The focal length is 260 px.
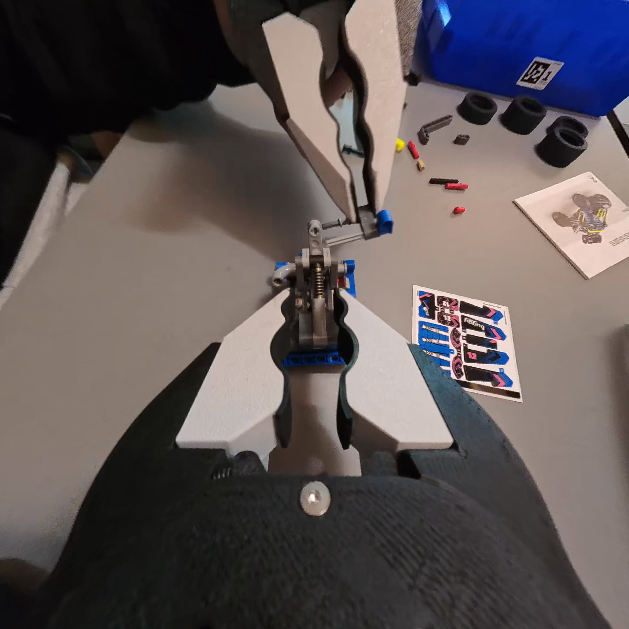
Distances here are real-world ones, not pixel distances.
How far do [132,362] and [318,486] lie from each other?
0.160 meters

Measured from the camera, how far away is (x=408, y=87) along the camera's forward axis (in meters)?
0.343

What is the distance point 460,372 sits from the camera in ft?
0.639

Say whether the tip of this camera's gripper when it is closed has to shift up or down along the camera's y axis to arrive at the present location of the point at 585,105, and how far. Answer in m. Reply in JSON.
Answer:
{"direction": "up", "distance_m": 0.280}

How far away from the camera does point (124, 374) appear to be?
16.1cm

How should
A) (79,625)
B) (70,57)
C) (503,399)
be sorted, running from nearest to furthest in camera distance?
(79,625) < (503,399) < (70,57)

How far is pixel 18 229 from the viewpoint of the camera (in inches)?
8.78

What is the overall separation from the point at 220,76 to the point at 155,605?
31.7 cm

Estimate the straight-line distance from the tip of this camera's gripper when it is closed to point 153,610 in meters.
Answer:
0.130

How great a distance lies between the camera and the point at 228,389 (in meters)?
0.076

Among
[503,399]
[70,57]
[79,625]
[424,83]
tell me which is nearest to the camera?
[79,625]

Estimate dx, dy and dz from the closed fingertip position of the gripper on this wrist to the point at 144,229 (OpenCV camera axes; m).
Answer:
(-0.131, -0.051, 0.051)

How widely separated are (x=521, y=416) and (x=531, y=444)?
18 millimetres

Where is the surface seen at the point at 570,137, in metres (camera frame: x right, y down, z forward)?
(0.307, -0.213, 0.317)

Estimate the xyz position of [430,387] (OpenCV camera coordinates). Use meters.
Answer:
(0.034, 0.021, 0.077)

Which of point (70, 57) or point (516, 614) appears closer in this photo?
point (516, 614)

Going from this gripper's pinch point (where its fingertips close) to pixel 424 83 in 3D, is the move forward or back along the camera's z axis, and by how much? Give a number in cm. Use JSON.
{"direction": "forward", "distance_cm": 20.1}

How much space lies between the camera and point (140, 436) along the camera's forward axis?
0.210 ft

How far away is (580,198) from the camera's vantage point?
0.967ft

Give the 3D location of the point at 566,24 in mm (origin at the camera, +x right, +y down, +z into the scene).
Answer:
(283, -326, 296)

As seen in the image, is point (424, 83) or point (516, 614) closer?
point (516, 614)

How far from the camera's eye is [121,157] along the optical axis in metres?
0.229

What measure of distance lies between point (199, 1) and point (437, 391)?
29.7 cm

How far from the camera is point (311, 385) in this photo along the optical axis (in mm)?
176

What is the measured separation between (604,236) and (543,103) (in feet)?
0.791

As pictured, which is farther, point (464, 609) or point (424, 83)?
point (424, 83)

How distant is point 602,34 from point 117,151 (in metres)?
0.538
